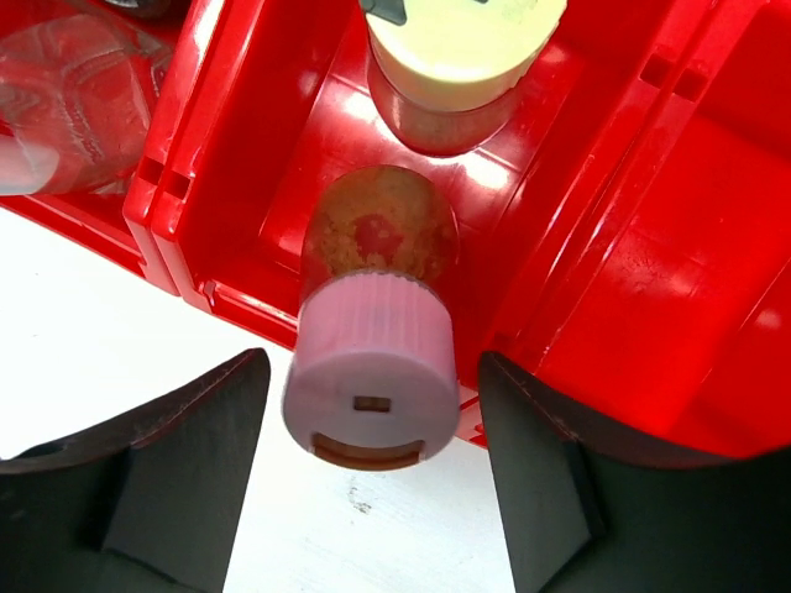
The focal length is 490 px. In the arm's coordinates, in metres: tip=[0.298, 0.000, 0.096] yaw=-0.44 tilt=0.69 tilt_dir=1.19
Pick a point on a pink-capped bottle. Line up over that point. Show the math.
Pink-capped bottle: at (371, 370)
Spot straight below the gripper: (373, 359)
Error right in the image ≈ 0.002 m
Error up in the image ≈ 0.009 m (measured parallel to the ground, though from here the point appears below the landing spot)
Image right, in the arm's axes = (cos(yaw), sin(yaw)) = (cos(-0.44), sin(-0.44)) = (0.905, -0.426)
Image up, in the arm's axes = (-sin(yaw), cos(yaw)) = (0.426, 0.905)
Move = error right × image right + error up × image up = 0.002 × (0.905, -0.426) + 0.009 × (0.426, 0.905) = (0.006, 0.007) m
New position = tip + move = (0.298, 0.000) + (0.006, 0.007) = (0.304, 0.007) m
Length of the move = √(0.006² + 0.007²) = 0.009 m
Lined up before moving (within 0.02 m)? 0.009 < 0.02, so yes
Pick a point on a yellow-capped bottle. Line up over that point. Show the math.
Yellow-capped bottle: at (460, 50)
Spot straight below the gripper: (373, 359)
Error right in the image ≈ 0.022 m
Error up in the image ≈ 0.080 m
Image right, in the arm's axes = (cos(yaw), sin(yaw)) = (cos(-0.44), sin(-0.44)) = (0.905, -0.426)
Image up, in the arm's axes = (-sin(yaw), cos(yaw)) = (0.426, 0.905)
Move = error right × image right + error up × image up = 0.022 × (0.905, -0.426) + 0.080 × (0.426, 0.905) = (0.054, 0.063) m
New position = tip + move = (0.298, 0.000) + (0.054, 0.063) = (0.352, 0.063) m
Length of the move = √(0.054² + 0.063²) = 0.083 m
Lined up before moving (within 0.02 m)? 0.083 ≥ 0.02, so no
